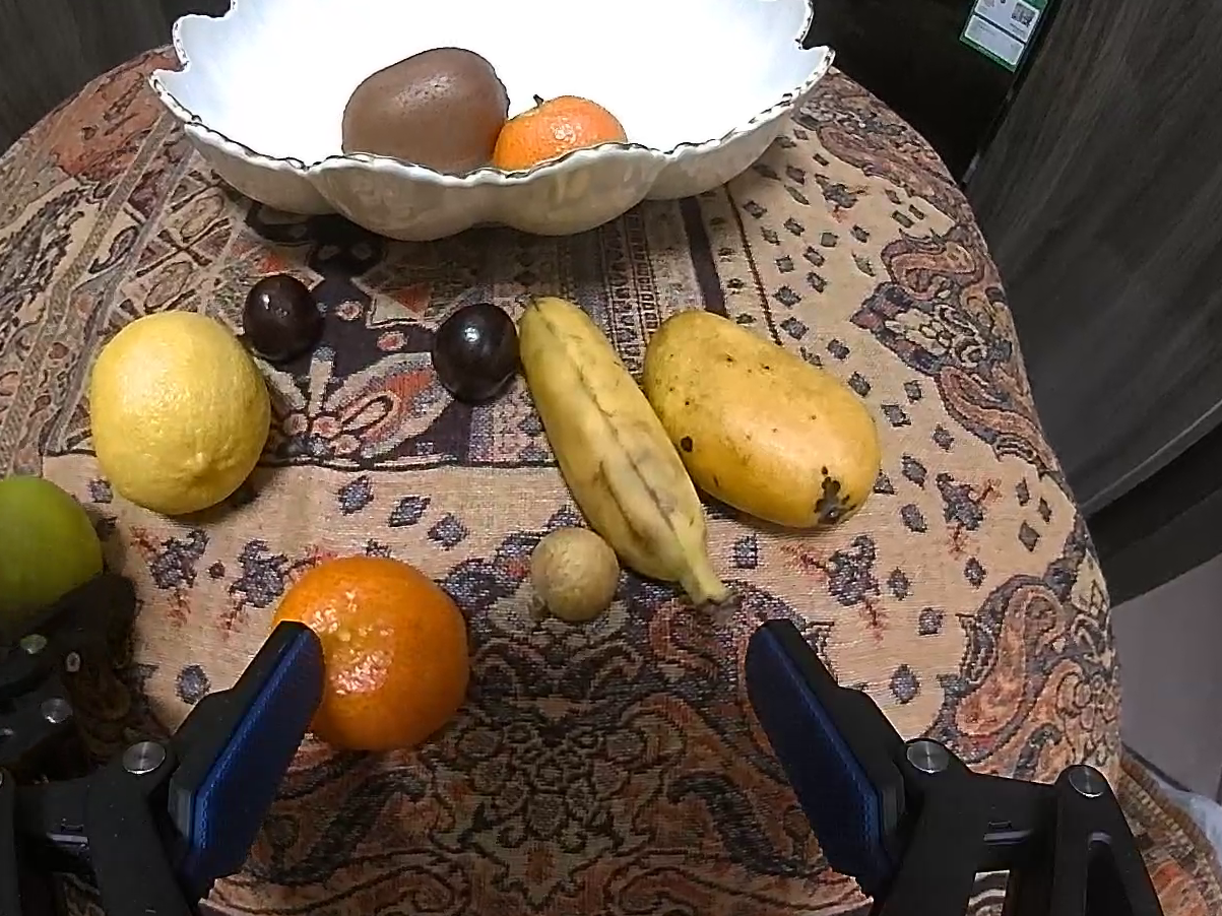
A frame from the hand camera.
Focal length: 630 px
Operator: Counting pixel columns from the left edge, does the banana at (x=623, y=468) sit in a lower-numbered column than the lemon at (x=177, y=391)?
Robot: no
Operator: If someone looked at this image through the back of the sheet, on which side of the small orange at (x=391, y=634) would they see the lemon at (x=177, y=391), right or left?
Robot: right
Operator: If the robot pushed the banana at (x=623, y=468) sideways toward the small orange at (x=391, y=634), would it push to the right or left, as seen by the camera?
Robot: left
Operator: Suppose the gripper picks items starting from the bottom of the frame and working up. Which of the brown kiwi at (x=436, y=107) or the lemon at (x=177, y=391) does it pick first?
Robot: the lemon
Operator: Suppose the brown kiwi at (x=436, y=107) and the small orange at (x=391, y=634) were shifted, keeping their distances from the camera, so it looked straight through both. Which would be at the back, the small orange at (x=391, y=634) or the brown kiwi at (x=436, y=107)?
Robot: the brown kiwi
